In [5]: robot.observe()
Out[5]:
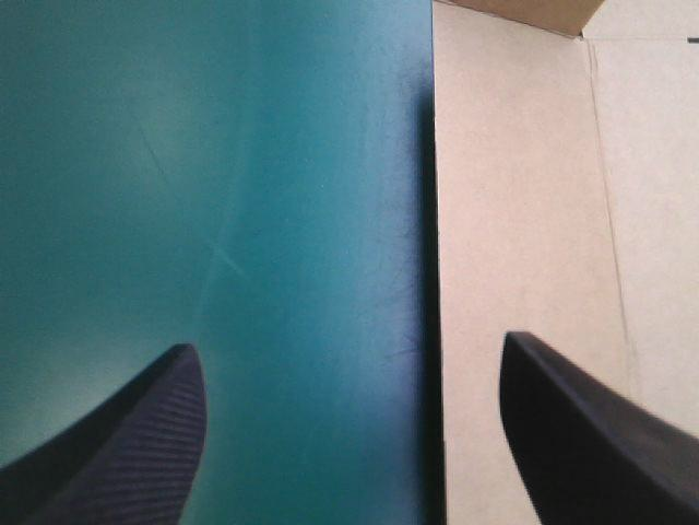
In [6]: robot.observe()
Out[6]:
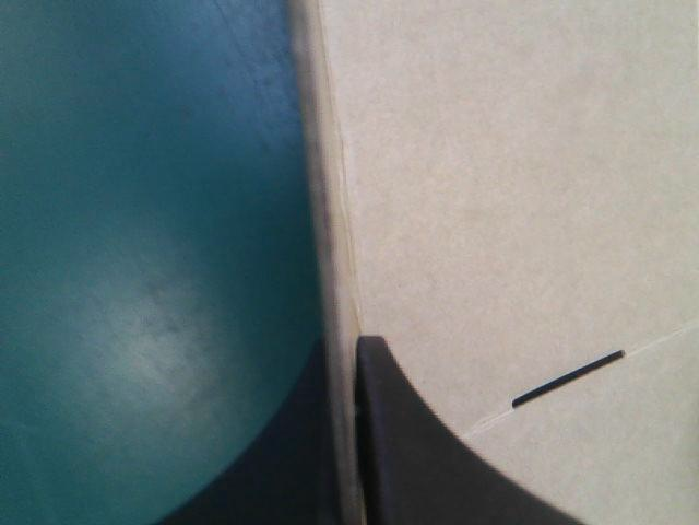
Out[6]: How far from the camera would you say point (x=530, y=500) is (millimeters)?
Measured from the camera, point (x=530, y=500) is 61 mm away.

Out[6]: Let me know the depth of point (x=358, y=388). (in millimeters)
The estimated depth of point (x=358, y=388) from the camera is 101 mm.

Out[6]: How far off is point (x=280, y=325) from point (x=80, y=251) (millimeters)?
The estimated distance from point (x=280, y=325) to point (x=80, y=251) is 90 mm.

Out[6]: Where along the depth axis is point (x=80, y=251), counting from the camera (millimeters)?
The depth of point (x=80, y=251) is 230 mm.

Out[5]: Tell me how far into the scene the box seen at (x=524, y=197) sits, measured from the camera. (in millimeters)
The scene depth at the box seen at (x=524, y=197) is 286 mm.

